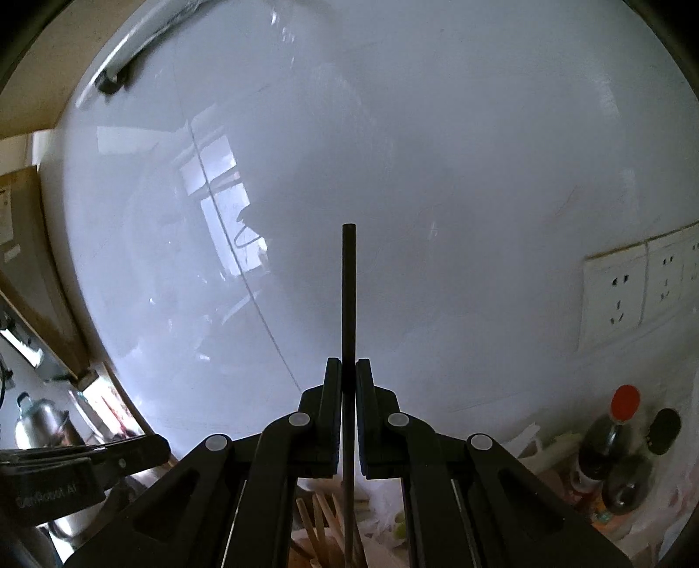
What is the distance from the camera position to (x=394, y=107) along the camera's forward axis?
11.6 centimetres

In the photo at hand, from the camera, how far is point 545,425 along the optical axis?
17.4 centimetres

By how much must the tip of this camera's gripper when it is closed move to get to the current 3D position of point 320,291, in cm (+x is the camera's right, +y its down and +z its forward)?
(-1.9, -4.1, 3.6)

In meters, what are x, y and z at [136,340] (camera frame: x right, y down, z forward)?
(-0.233, 0.047, 0.226)

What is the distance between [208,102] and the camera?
126mm

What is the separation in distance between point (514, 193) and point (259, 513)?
171 millimetres

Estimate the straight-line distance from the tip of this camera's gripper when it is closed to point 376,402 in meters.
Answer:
0.042

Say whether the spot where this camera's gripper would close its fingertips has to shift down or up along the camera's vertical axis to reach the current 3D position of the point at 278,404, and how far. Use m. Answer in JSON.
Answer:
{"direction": "down", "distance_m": 0.054}

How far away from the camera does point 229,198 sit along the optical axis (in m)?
0.151

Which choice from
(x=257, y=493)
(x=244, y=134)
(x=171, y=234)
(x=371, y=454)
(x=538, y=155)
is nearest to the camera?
(x=257, y=493)

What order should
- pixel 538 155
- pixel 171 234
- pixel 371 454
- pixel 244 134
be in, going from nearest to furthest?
pixel 371 454 < pixel 538 155 < pixel 244 134 < pixel 171 234

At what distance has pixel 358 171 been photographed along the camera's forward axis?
0.133 m

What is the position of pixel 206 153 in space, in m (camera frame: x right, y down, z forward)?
(-0.092, -0.094, 0.140)

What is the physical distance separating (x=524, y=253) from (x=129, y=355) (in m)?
0.395

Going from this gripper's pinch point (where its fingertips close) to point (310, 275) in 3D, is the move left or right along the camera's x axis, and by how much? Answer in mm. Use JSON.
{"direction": "left", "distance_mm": 24}

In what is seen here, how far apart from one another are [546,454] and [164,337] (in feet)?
1.243

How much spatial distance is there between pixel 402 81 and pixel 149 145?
0.610 feet

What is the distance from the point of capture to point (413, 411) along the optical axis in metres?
0.189

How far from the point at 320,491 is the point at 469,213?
0.314 meters

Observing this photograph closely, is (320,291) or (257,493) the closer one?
(257,493)

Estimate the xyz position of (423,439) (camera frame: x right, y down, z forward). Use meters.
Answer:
(0.021, 0.040, 0.068)

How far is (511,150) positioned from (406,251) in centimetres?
8.5

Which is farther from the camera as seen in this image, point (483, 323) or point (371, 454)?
point (483, 323)

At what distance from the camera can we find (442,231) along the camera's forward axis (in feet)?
0.452

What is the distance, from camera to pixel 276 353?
190mm

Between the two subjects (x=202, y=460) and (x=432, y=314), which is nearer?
(x=202, y=460)

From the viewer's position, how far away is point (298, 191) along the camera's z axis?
14.3cm
